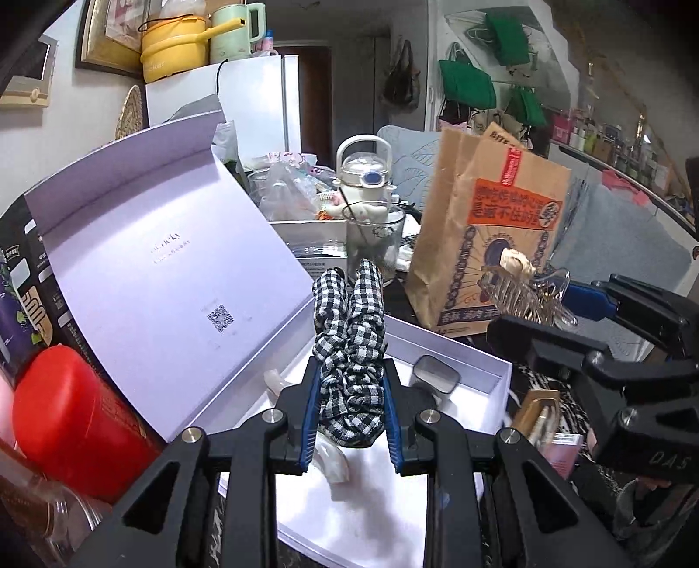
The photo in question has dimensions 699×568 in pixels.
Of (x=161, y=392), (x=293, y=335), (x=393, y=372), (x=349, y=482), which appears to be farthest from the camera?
(x=293, y=335)

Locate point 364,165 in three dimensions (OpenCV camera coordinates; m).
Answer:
(0.025, -0.209, 0.395)

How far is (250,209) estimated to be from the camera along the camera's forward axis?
271 millimetres

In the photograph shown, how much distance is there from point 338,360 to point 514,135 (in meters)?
2.58

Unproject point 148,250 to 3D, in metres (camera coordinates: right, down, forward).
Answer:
(-0.178, -0.041, 0.187)

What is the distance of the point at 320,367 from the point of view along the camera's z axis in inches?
4.31

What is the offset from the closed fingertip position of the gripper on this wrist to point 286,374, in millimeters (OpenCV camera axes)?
(-67, 50, 147)

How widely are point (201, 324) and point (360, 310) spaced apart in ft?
0.51

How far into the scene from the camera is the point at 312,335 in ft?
1.03

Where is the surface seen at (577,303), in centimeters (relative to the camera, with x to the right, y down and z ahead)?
(12.5, 0.4, 10.7)

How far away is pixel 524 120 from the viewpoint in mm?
1509

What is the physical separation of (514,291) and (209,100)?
48.1cm

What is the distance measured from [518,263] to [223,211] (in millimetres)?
263

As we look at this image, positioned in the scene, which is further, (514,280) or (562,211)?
(562,211)

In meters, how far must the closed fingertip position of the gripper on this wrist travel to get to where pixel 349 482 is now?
0.14

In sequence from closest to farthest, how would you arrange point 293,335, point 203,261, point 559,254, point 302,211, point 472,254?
point 203,261
point 472,254
point 293,335
point 302,211
point 559,254

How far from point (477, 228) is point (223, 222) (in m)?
0.25

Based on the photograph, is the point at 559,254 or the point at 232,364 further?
the point at 559,254

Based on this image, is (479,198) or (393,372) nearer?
(393,372)

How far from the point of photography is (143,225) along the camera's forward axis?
188mm

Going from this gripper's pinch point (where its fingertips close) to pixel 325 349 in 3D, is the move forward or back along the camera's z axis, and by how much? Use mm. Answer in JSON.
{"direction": "back", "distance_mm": 18}

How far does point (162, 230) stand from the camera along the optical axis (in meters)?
0.20

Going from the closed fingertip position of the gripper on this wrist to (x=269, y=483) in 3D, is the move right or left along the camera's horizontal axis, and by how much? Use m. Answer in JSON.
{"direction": "left", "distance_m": 0.020}

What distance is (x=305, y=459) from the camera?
68mm

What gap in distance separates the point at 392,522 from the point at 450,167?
1.043 feet

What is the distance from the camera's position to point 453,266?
0.25 m

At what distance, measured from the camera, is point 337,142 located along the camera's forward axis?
3.25m
